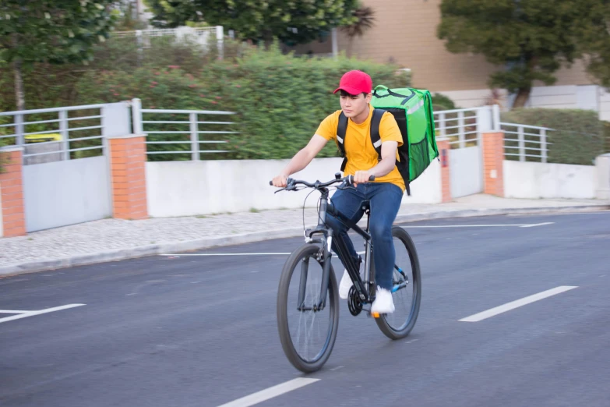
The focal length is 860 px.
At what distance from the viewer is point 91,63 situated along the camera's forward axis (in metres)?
16.8

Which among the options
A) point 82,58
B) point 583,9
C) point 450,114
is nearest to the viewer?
point 82,58

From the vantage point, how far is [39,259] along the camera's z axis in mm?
10547

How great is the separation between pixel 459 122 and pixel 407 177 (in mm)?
16965

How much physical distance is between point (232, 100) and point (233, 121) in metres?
0.39

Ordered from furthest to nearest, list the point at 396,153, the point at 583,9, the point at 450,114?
the point at 583,9, the point at 450,114, the point at 396,153

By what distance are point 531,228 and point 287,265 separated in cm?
1002

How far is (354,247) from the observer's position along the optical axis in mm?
5883

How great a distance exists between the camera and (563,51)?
35.9 m

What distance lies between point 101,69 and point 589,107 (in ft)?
91.4

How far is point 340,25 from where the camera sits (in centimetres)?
3067

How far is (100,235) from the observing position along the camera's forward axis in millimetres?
12492

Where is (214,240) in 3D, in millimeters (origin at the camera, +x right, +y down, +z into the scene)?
(-1336, 547, 12656)

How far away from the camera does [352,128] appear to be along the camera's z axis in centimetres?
574

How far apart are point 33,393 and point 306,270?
68.8 inches

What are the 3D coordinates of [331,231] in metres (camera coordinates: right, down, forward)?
(0.17, 0.18, 5.43)

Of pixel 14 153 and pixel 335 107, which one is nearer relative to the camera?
pixel 14 153

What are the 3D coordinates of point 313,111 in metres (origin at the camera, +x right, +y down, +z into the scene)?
(0.18, -1.91, 17.75)

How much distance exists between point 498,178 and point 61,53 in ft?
42.4

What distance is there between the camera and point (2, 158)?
11.9 metres

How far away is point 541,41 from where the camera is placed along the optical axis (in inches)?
1380

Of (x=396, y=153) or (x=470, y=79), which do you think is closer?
(x=396, y=153)

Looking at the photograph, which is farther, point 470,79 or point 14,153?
point 470,79
